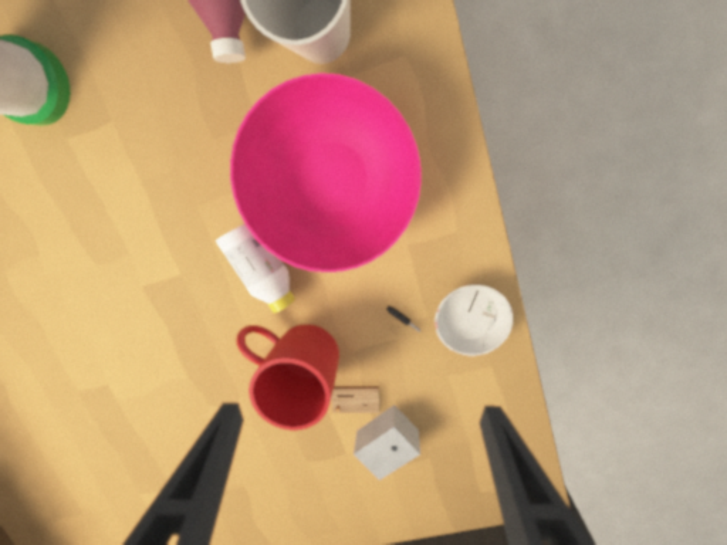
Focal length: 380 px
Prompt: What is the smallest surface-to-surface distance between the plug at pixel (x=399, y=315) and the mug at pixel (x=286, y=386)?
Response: approx. 3 in

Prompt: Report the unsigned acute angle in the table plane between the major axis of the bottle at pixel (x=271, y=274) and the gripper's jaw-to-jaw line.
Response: approx. 60°

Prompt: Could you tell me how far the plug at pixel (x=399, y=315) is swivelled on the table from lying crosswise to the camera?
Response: approx. 36°

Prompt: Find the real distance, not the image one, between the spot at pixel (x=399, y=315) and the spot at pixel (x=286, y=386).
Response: approx. 7 in

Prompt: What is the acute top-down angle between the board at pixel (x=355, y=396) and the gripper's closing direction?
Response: approx. 4°

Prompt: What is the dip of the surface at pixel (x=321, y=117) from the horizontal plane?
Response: approx. 39°

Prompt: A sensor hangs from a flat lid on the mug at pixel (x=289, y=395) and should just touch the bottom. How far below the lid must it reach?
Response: approx. 4 in

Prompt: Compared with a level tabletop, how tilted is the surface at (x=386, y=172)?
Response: approx. 37°

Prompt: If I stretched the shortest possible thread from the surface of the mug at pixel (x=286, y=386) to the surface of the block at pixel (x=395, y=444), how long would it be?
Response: approx. 3 in

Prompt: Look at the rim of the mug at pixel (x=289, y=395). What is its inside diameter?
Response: approx. 3 in

